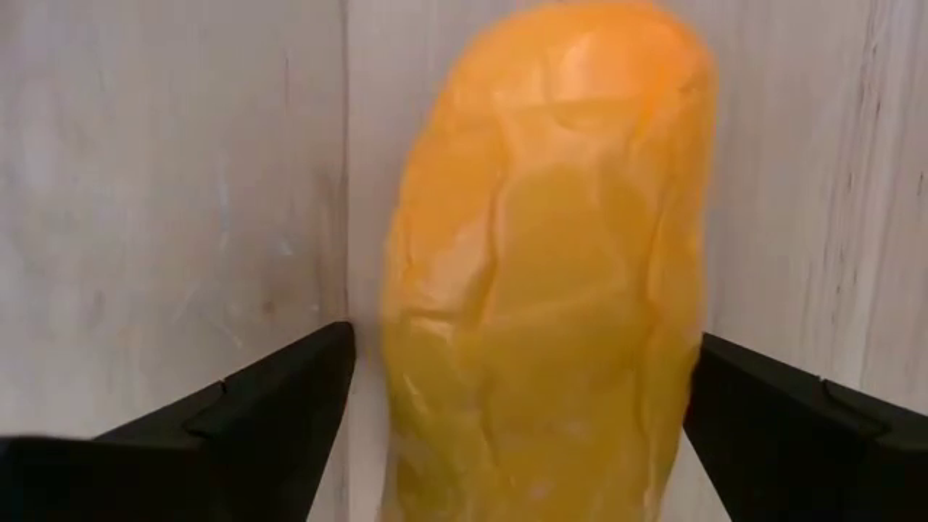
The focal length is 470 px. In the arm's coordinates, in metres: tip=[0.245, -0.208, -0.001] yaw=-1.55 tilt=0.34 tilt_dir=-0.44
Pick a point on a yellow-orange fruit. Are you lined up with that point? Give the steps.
Yellow-orange fruit: at (544, 261)
Going straight down, the gripper lands at: (511, 347)
Offset right in the picture ~ -0.002 m
Offset up in the picture ~ 0.021 m
Picture right, in the arm's axes = (cos(yaw), sin(yaw)) = (cos(-1.55), sin(-1.55)) = (0.021, -1.000)
Picture up, in the arm's axes = (-sin(yaw), cos(yaw)) = (1.000, 0.021)
Move = offset right * picture right + offset up * picture up = -0.002 * (0.021, -1.000) + 0.021 * (1.000, 0.021) = (0.021, 0.002) m
New position = tip + move = (0.245, -0.208) + (0.021, 0.002) = (0.266, -0.206) m
Length of the move = sqrt(0.021**2 + 0.002**2) = 0.021 m
Lined up (within 0.02 m)? 0.021 >= 0.02, so no
